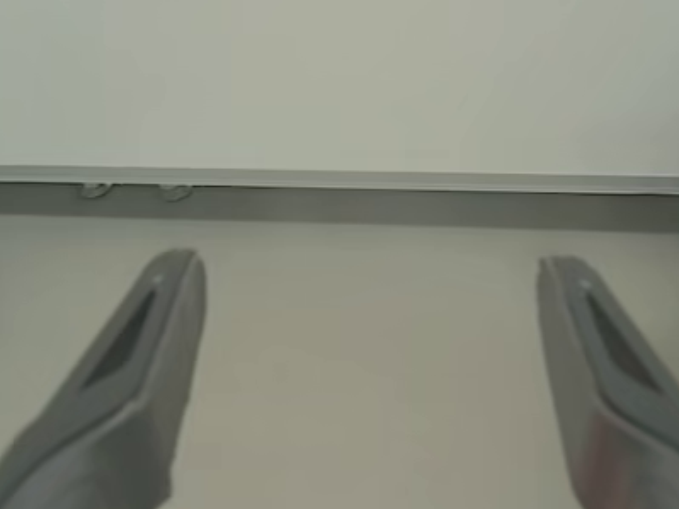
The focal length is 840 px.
- How much distance separates the camera from the spot at pixel (184, 131)? A rough figure will do. Tell me briefly.
- Around 784 mm.
- Are the camera and the spot at pixel (65, 429) more than 40 mm apart? (yes/no)
- yes
- The spot at pixel (65, 429) and the spot at pixel (184, 131): distance? A rough figure will do. Tell me briefly.
- roughly 724 mm
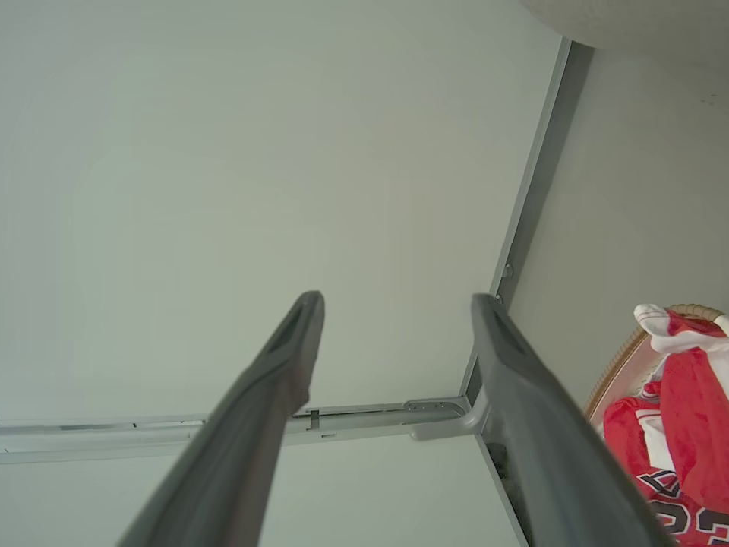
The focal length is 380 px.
- How much distance separates the camera from the spot at pixel (578, 357)? A rough figure will do. Tell me briefly.
- Around 665 mm.
- Are the camera and the spot at pixel (359, 329) more than 500 mm apart? (yes/no)
- yes
- The spot at pixel (98, 75) and the spot at pixel (155, 159): distance? A rough figure will do. Tell me briefly.
- roughly 136 mm
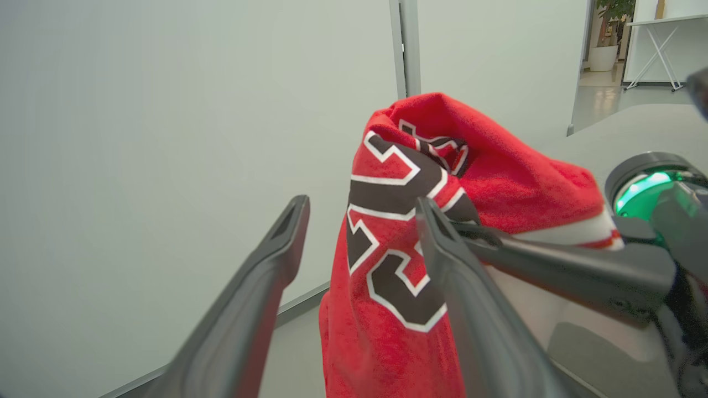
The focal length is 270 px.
- How much distance separates the camera from the spot at pixel (283, 329)? A rough figure will do. Tell me briefly.
- Around 702 mm.
- Are the camera and the spot at pixel (143, 51) more than 630 mm apart? (yes/no)
- no
- The spot at pixel (313, 68) and the spot at pixel (224, 318): distance? A rough figure will do. Tell me briefly.
- roughly 579 mm
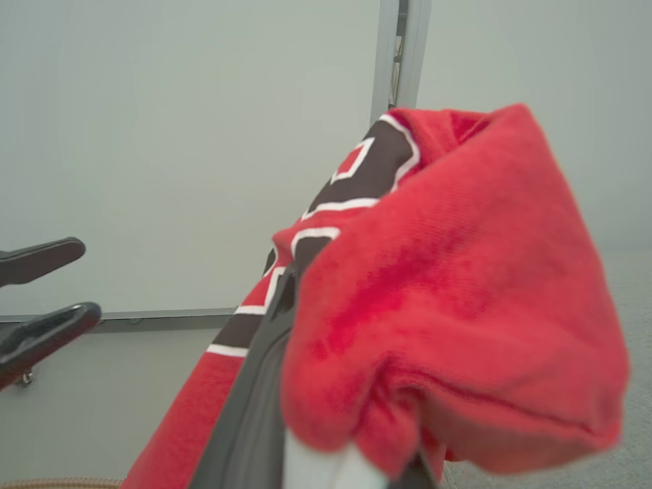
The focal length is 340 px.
- How much distance separates the camera from the spot at pixel (149, 403)? A rough figure will do. Tell me briefly.
- Around 629 mm.
- Are the camera and the spot at pixel (94, 227) more than 490 mm apart? (yes/no)
- yes
- The spot at pixel (149, 403) and the spot at pixel (570, 24): distance? A rough figure will do. Tell me briefly.
- roughly 1049 mm
